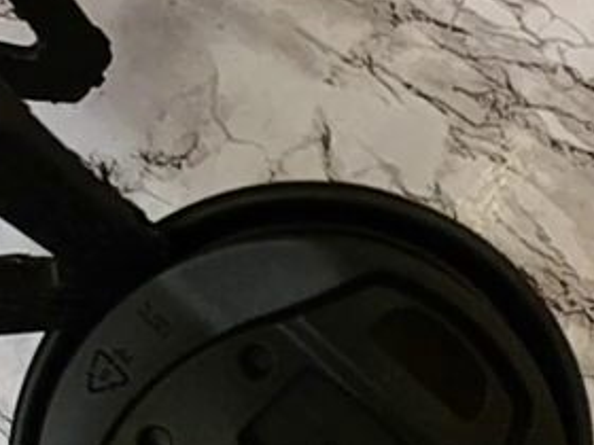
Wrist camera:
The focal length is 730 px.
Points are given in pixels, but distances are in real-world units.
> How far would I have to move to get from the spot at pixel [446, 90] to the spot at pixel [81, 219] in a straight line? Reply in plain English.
They're about 17.0 centimeters apart.
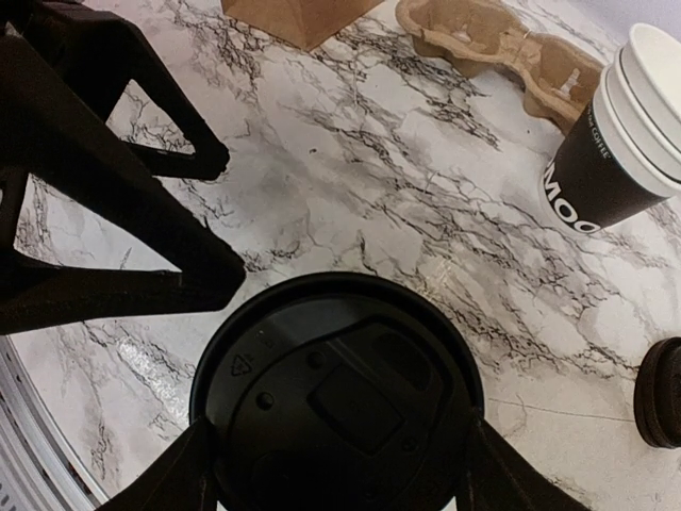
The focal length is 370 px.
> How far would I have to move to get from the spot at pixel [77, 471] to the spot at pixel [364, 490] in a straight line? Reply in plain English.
They're about 23.5 centimeters apart.
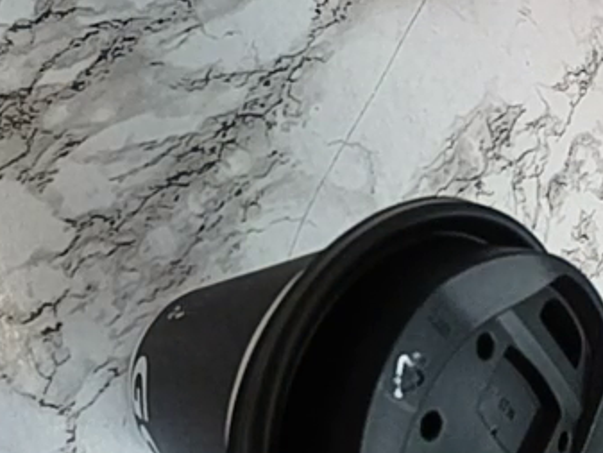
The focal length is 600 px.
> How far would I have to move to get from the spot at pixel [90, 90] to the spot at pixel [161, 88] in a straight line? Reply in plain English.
They're about 2.6 centimeters apart.
